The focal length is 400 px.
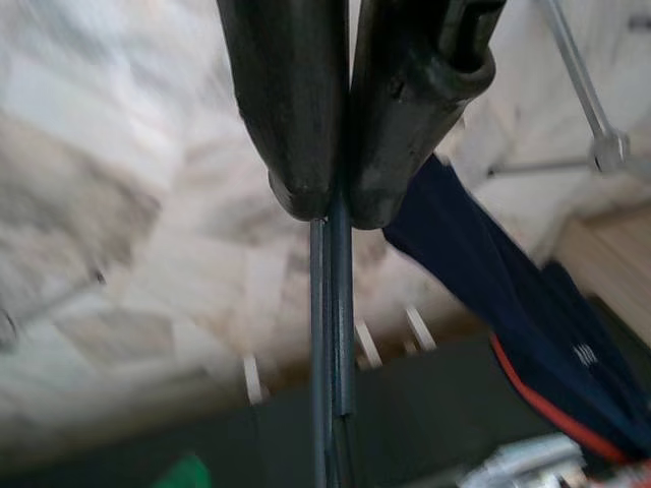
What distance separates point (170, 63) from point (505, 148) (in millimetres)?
836

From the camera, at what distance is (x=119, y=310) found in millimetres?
1088

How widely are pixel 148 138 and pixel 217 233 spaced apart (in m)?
0.280

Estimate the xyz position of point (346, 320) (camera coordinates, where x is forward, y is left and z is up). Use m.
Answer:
(0.093, -0.005, -0.016)

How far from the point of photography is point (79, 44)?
66.4 centimetres

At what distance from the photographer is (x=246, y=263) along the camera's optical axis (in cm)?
110.3

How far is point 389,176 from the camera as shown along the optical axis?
7.6cm

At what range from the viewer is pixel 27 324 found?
3.375ft

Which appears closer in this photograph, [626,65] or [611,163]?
[611,163]

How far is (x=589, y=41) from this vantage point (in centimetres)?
91.9

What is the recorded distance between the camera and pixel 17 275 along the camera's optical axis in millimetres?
922

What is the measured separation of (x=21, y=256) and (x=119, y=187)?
0.928ft

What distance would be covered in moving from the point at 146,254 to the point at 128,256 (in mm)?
41

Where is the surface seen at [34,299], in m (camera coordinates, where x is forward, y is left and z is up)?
(0.981, 0.708, -0.121)

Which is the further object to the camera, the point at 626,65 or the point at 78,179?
the point at 626,65

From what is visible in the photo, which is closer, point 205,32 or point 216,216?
point 205,32

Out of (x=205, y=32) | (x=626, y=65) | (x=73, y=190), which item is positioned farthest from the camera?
(x=626, y=65)

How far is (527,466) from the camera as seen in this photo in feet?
3.305

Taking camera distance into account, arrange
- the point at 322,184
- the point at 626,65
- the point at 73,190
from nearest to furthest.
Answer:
1. the point at 322,184
2. the point at 73,190
3. the point at 626,65

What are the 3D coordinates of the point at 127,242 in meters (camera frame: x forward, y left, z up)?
(0.947, 0.463, 0.017)

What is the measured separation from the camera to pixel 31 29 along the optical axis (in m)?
0.633

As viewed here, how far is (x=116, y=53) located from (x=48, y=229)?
1.382 feet

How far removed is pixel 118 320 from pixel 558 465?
1.236 metres
